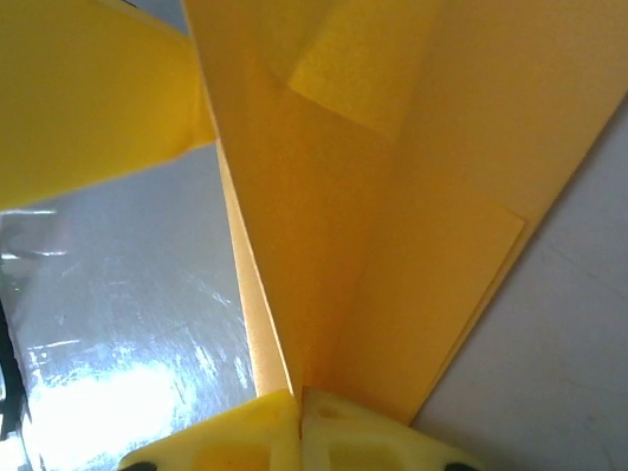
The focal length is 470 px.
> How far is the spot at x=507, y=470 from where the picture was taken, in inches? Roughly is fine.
around 3in
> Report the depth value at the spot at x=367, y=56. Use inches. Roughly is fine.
around 3in
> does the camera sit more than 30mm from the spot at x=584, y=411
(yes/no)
yes
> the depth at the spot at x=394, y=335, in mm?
around 83mm
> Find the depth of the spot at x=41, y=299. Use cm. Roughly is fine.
around 26cm
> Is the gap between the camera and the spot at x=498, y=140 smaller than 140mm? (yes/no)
yes
